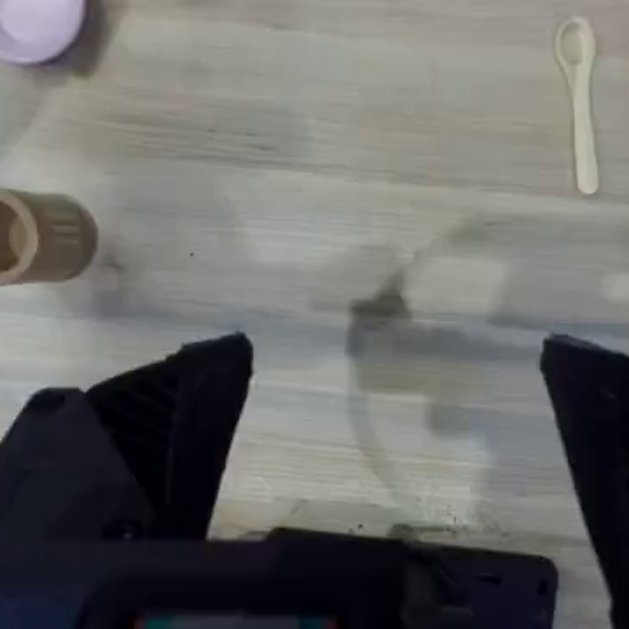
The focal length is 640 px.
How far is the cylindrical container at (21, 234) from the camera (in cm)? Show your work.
Real span ≈ 5.4 cm
Opposite edges: (21, 191), (21, 282)
Span in the image = 282 - 191 = 91 px
Depth = focal length · real span / span in the image = 640 · 5.4 / 91 = 38.0 cm
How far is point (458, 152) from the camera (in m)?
0.417
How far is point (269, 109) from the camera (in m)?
0.419
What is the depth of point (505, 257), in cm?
42.3
